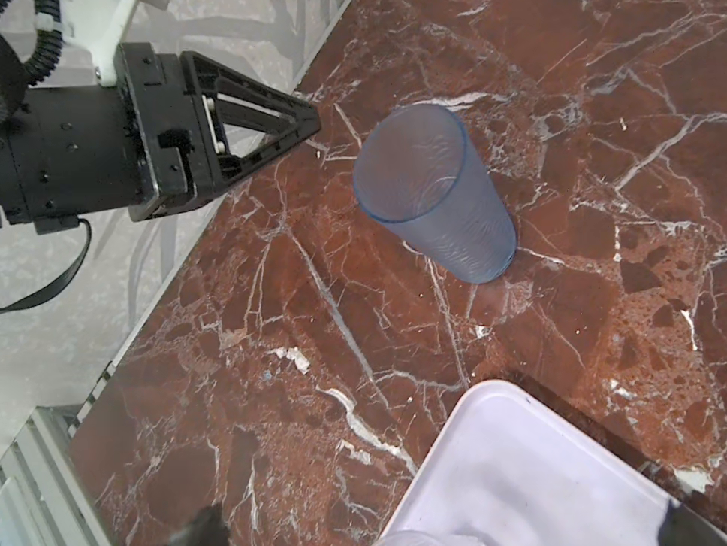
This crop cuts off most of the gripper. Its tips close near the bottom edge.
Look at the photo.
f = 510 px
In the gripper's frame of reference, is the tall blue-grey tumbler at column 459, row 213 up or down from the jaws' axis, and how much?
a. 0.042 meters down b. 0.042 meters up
a
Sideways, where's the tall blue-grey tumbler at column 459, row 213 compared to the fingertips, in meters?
0.010 meters to the right.
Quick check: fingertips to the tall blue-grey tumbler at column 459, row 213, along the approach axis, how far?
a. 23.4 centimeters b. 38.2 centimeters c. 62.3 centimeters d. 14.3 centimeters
a
